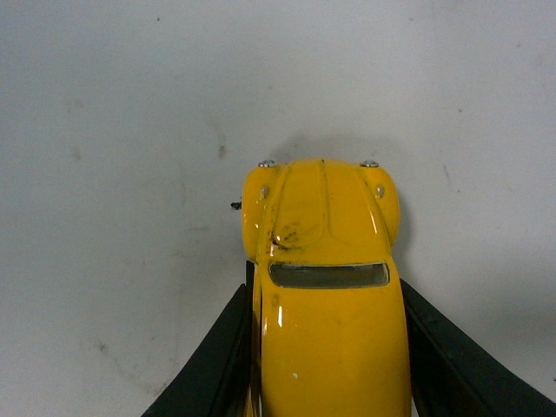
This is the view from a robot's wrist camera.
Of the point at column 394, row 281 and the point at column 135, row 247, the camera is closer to the point at column 394, row 281.
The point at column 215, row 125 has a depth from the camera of 5.0 inches.
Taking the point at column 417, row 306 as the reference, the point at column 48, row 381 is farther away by 0.8 inches.
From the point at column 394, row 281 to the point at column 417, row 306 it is 0.3 inches.
